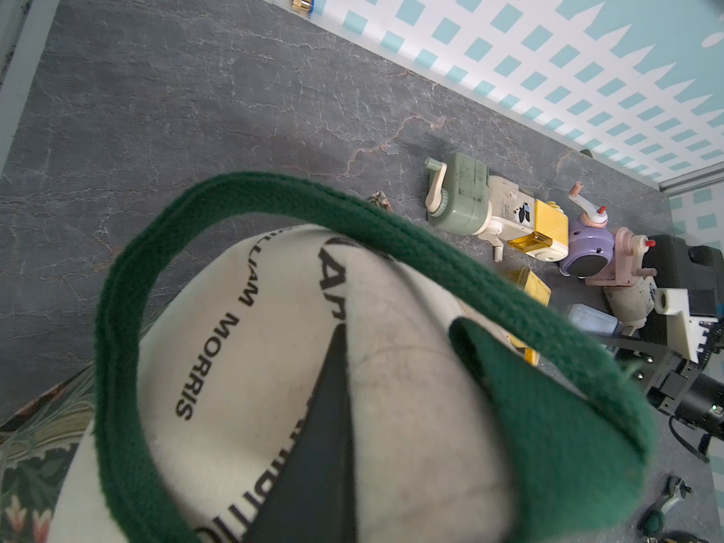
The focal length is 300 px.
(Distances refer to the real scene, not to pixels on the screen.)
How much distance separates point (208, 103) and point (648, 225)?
0.888 metres

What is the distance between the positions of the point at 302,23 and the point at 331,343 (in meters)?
0.419

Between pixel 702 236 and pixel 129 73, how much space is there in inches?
42.99

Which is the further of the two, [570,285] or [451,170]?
[570,285]

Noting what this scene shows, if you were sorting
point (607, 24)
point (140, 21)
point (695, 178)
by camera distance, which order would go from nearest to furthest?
point (140, 21), point (607, 24), point (695, 178)

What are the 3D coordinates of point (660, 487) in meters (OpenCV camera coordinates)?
(0.493, 0.334, 0.515)

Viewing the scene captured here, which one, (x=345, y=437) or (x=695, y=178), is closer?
(x=345, y=437)

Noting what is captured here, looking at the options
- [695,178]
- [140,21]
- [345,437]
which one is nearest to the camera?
[345,437]

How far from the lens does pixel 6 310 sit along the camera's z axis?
21.4 centimetres

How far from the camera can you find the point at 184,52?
30.4cm

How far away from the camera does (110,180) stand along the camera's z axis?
25.6 cm

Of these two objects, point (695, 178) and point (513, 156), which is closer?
point (513, 156)

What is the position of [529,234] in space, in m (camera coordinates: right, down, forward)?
(0.230, -0.048, 0.421)

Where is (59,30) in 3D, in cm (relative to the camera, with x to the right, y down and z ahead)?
(-27.3, -20.3, 26.5)

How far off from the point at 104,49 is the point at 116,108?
6.0 cm

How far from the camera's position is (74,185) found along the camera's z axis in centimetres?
24.6

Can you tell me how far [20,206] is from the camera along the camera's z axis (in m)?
0.229

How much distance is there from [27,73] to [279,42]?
23.3 centimetres

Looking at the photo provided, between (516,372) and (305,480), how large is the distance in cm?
4.9

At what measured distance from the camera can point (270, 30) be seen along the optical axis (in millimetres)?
347

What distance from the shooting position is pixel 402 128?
0.415 meters

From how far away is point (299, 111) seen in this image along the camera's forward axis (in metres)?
0.348

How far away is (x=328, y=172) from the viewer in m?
0.346
